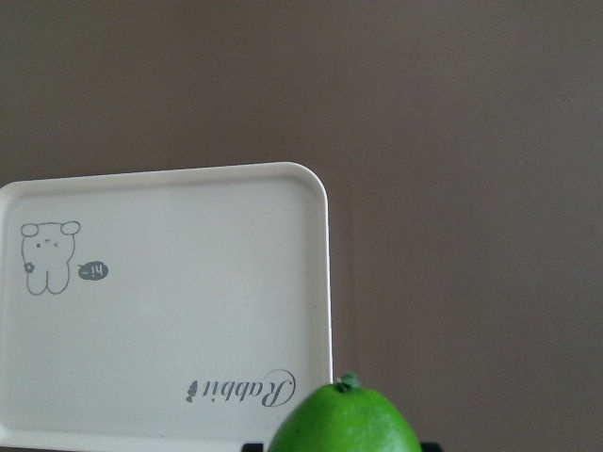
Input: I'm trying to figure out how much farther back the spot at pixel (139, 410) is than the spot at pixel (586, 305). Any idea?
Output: 4.6 centimeters
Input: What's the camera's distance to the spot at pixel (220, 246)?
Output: 35.2 centimeters
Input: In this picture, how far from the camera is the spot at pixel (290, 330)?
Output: 33.3 centimeters
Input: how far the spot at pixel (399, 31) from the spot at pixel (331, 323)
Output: 23.6 centimeters
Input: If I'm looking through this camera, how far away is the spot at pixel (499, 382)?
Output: 30.3 centimeters
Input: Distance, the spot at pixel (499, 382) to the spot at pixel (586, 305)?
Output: 8.0 centimeters
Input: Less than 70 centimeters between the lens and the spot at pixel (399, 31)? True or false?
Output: true
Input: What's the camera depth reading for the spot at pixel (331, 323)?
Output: 32.9 centimeters
